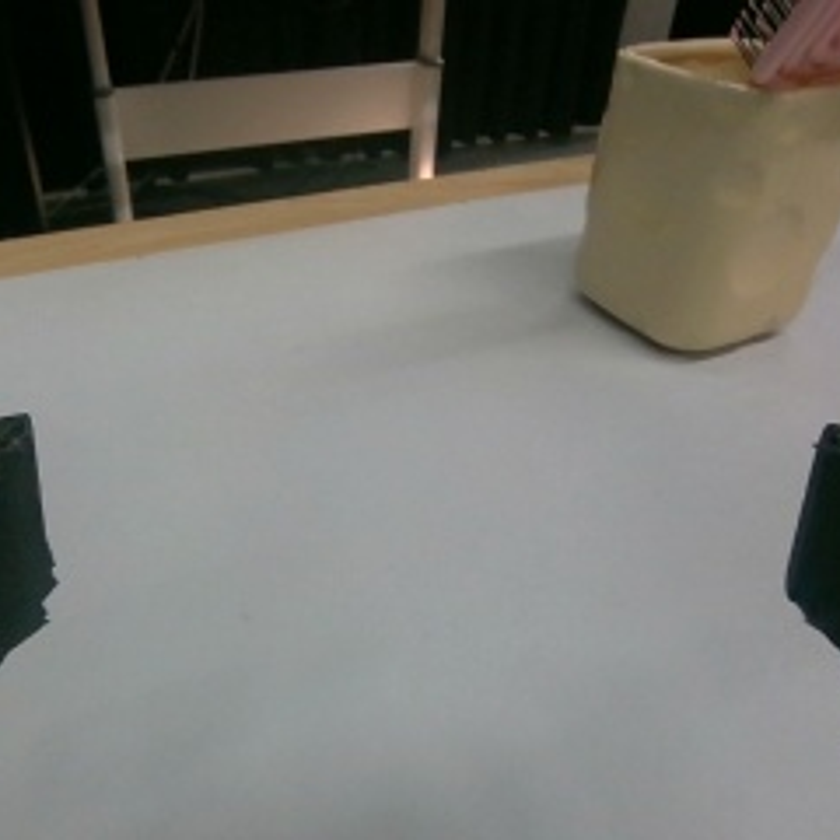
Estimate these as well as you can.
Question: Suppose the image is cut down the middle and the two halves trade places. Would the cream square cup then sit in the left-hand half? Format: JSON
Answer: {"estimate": "yes"}

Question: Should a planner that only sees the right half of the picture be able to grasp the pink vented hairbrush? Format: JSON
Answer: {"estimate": "yes"}

